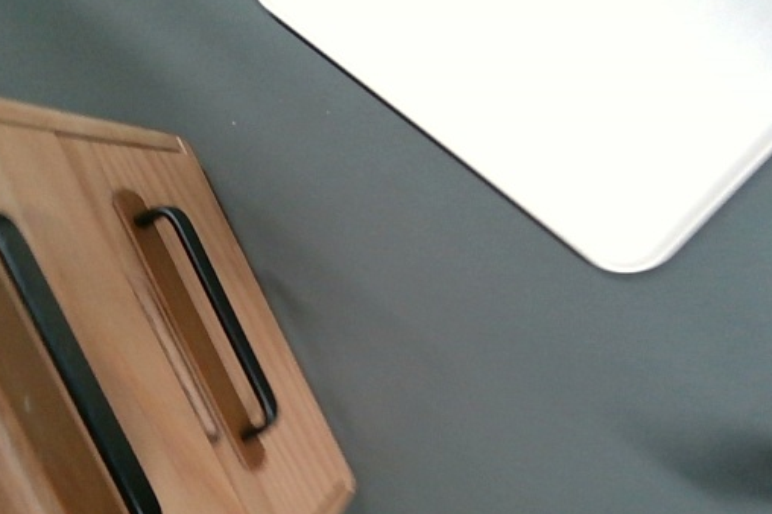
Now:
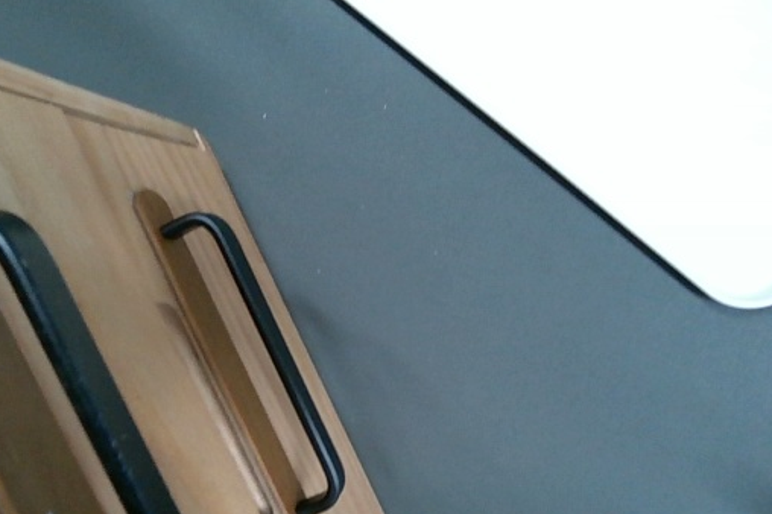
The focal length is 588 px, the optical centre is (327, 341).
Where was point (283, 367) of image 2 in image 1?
[227, 324]
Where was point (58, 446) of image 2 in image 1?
[36, 363]
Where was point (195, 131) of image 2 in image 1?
[177, 138]
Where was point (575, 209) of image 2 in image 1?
[485, 193]
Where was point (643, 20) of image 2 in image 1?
[532, 33]
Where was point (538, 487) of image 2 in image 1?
[467, 431]
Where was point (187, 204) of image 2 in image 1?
[163, 199]
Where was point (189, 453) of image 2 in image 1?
[144, 382]
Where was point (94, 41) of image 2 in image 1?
[98, 66]
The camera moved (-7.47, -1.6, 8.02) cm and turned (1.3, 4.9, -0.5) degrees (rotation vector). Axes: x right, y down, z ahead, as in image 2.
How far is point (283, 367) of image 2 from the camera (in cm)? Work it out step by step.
Same point in image 1: (227, 324)
Lens distortion: small
With the camera's turn undone = (227, 324) rotated by (-1.3, -4.9, 0.5) degrees = (175, 336)
Disparity in x = 175 - 283 = -108 px
Pixels from centre = 175 - 327 = -152 px
Depth = (focal length * move right - pixels from centre * move ahead) / disparity = (588 * (-7.47) - (-152) * 8.02) / (-108) = (-4392.36 - (-1219.04)) / (-108) = -3173.32 / (-108) = 29.4 cm
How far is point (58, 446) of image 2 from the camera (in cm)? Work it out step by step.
Same point in image 1: (36, 363)
Lens distortion: small
With the camera's turn undone = (36, 363) rotated by (-1.3, -4.9, 0.5) degrees = (-30, 375)
Disparity in x = -30 - 58 = -88 px
Pixels from centre = -30 - 327 = -357 px
Depth = (focal length * move right - pixels from centre * move ahead) / disparity = (588 * (-7.47) - (-357) * 8.02) / (-88) = (-4392.36 - (-2863.14)) / (-88) = -1529.22 / (-88) = 17.4 cm
